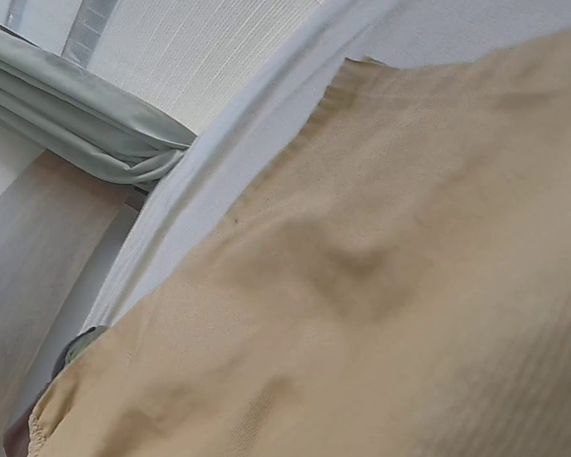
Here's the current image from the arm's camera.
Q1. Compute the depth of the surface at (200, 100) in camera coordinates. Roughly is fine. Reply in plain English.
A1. 115 centimeters, roughly.

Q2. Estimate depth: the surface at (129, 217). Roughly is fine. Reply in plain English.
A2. It's roughly 119 centimeters from the lens.

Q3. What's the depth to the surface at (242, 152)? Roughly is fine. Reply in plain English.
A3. Close to 38 centimeters.

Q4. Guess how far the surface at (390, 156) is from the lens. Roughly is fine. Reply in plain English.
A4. Close to 13 centimeters.

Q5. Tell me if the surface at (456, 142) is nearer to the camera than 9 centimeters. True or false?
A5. false

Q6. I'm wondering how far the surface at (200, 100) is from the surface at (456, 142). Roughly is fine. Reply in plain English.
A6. About 118 centimeters apart.

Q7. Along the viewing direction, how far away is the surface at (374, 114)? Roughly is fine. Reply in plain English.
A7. 16 centimeters, roughly.

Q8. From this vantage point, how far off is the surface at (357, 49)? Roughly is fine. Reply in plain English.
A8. Roughly 28 centimeters from the viewpoint.

